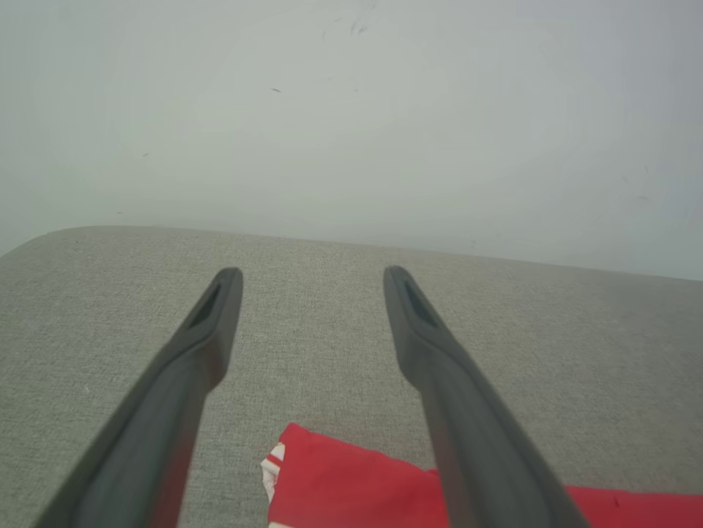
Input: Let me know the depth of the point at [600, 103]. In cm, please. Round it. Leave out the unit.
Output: 55
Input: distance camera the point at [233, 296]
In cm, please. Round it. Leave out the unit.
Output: 9
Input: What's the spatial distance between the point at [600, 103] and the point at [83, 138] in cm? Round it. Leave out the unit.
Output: 82
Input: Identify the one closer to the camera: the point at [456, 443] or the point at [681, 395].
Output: point at [456, 443]
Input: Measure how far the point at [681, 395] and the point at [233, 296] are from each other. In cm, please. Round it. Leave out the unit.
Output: 39
